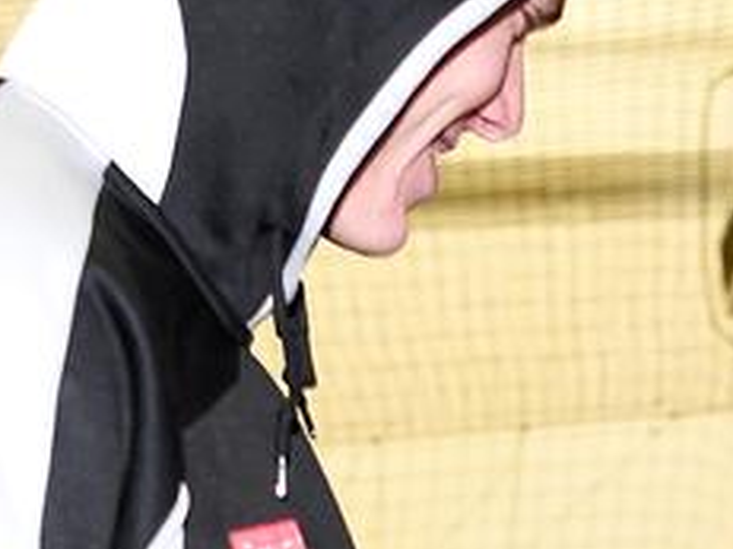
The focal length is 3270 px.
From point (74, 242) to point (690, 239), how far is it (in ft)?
23.6

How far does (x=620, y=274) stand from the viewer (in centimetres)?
839

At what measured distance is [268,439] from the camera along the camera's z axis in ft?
4.51

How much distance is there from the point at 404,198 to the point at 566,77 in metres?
6.45

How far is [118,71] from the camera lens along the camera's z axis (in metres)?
1.35

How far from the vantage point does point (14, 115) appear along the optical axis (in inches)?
52.2

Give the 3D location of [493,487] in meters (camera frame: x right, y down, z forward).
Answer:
(0.34, 0.56, 8.66)

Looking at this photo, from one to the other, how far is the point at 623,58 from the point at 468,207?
26.1 inches

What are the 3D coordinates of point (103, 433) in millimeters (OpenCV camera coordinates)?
(-97, 59, 1223)

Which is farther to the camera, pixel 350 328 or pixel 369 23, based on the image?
pixel 350 328

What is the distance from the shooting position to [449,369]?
27.2 feet

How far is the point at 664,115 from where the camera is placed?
8.09 metres

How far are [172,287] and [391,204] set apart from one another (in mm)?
176

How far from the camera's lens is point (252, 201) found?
1.37 meters

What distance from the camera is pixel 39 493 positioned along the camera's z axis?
47.2 inches

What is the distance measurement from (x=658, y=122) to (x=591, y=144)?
18 centimetres

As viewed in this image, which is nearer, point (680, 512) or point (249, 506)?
point (249, 506)

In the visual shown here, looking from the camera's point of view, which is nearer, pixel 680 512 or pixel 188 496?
pixel 188 496

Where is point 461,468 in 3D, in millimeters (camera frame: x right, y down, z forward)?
(250, 509, 8604)

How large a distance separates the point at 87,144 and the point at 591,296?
703cm

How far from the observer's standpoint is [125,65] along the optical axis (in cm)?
135
